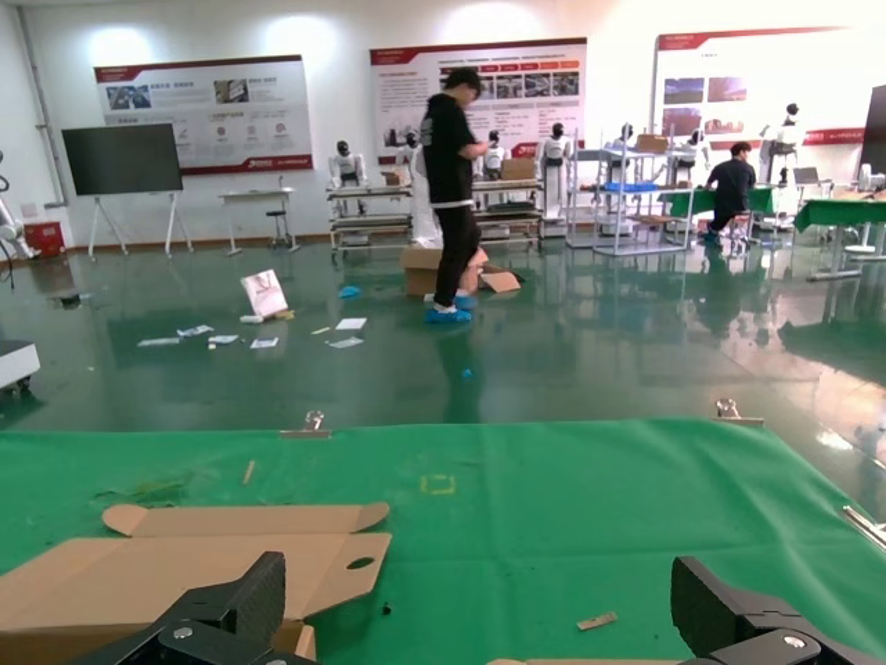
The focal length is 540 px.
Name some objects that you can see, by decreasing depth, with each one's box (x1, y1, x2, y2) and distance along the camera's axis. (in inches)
white humanoid robot: [329, 140, 368, 215]; 277.4 in
white humanoid robot: [536, 122, 572, 237]; 269.5 in
brown cardboard box: [501, 158, 536, 180]; 268.9 in
black display screen: [62, 125, 183, 195]; 267.9 in
red box: [24, 222, 65, 258]; 265.6 in
white humanoid robot: [671, 129, 710, 184]; 255.3 in
brown cardboard box: [635, 134, 669, 154]; 251.7 in
white humanoid robot: [759, 103, 806, 186]; 250.2 in
brown cardboard box: [400, 247, 487, 296]; 174.4 in
white paper bag: [241, 270, 289, 317]; 157.0 in
brown cardboard box: [0, 504, 390, 665]; 16.9 in

